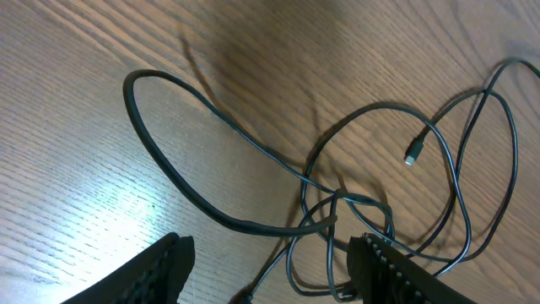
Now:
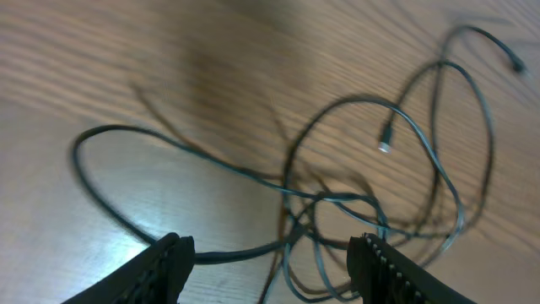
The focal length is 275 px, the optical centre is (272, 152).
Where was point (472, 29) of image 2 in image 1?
[525, 65]
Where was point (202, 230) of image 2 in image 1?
[216, 199]
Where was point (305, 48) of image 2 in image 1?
[358, 42]
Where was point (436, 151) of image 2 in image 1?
[458, 177]
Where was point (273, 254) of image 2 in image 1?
[278, 240]
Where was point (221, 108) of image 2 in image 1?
[262, 82]
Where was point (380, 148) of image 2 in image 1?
[406, 161]
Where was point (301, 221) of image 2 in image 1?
[312, 214]
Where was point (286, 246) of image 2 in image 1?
[292, 234]
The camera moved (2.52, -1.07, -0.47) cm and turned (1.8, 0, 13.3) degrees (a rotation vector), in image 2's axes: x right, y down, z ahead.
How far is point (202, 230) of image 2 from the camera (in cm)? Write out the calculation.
In image 1: (216, 199)
Lens distortion: small
Corrected for the turn = (216, 199) rotated by (-1.8, 0, -13.3) degrees = (229, 220)
Shift in x = 229 - 202 = 27 px
Pixels from centre = 229 - 272 = -43 px
Depth = (focal length * move right - pixels from centre * move ahead) / shift = (275 * 2.52 - (-43) * (-0.47)) / 27 = (693 - 20.21) / 27 = 672.79 / 27 = 24.9 cm
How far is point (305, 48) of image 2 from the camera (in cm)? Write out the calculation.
In image 1: (358, 42)
Lens distortion: small
Corrected for the turn = (358, 42) rotated by (-1.8, 0, -13.3) degrees = (331, 35)
Shift in x = 331 - 305 = 26 px
Pixels from centre = 331 - 272 = 59 px
Depth = (focal length * move right - pixels from centre * move ahead) / shift = (275 * 2.52 - 59 * (-0.47)) / 26 = (693 - (-27.73)) / 26 = 720.73 / 26 = 27.7 cm
